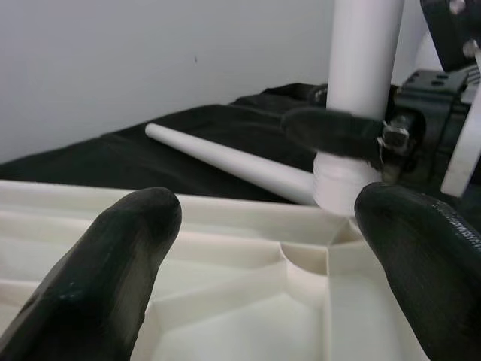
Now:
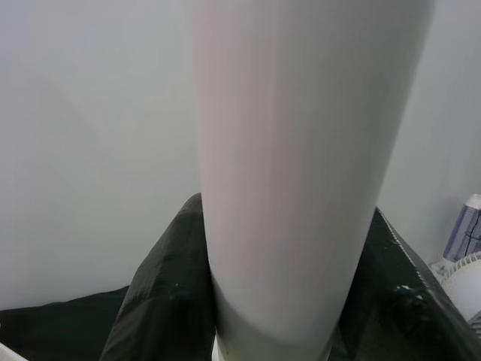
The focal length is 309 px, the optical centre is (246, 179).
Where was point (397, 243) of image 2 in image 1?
on the gripper
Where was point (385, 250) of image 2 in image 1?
on the gripper
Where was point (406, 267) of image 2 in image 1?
on the gripper
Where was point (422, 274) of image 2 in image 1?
on the gripper
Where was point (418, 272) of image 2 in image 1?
on the gripper
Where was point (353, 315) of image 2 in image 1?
on the gripper
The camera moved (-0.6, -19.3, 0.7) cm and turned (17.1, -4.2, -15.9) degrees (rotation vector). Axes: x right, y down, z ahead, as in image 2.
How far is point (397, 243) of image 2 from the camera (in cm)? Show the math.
Match in image 1: it moves with the camera, so can't triangulate
Estimated depth ≈ 6.4 cm
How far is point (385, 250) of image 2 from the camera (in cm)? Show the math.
Match in image 1: it moves with the camera, so can't triangulate
Estimated depth ≈ 6.3 cm
